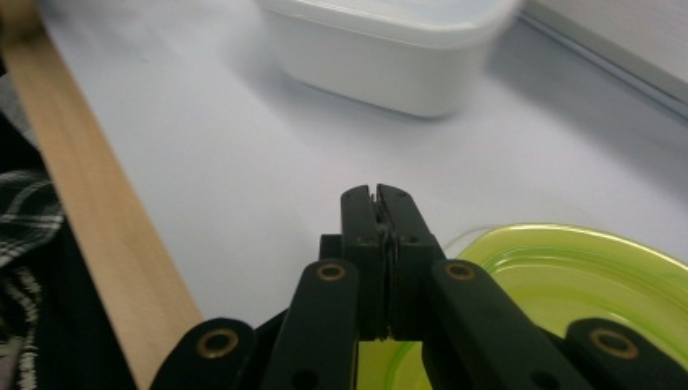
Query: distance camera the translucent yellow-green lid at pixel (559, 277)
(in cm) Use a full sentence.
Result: The camera sees the translucent yellow-green lid at pixel (559, 277) at a depth of 13.4 cm.
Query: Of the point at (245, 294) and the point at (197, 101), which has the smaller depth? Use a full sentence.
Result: Of the point at (245, 294) and the point at (197, 101), the shallower in depth is the point at (245, 294).
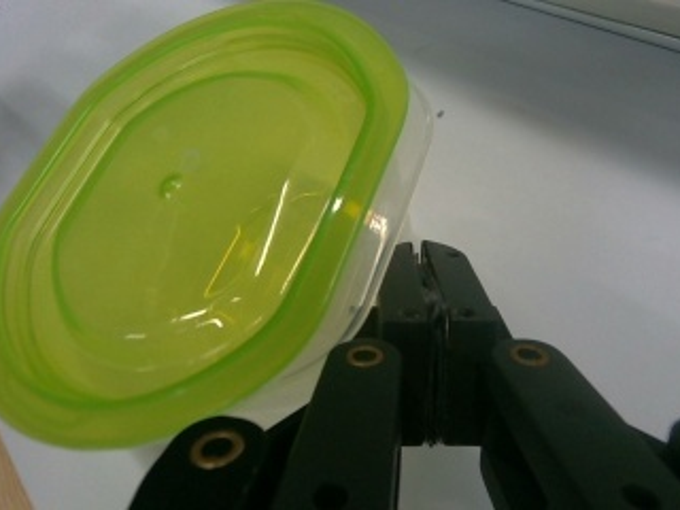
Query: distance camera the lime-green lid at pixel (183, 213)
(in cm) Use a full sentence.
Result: The camera sees the lime-green lid at pixel (183, 213) at a depth of 18.0 cm.
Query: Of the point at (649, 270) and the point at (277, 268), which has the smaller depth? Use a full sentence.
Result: Of the point at (649, 270) and the point at (277, 268), the shallower in depth is the point at (649, 270).
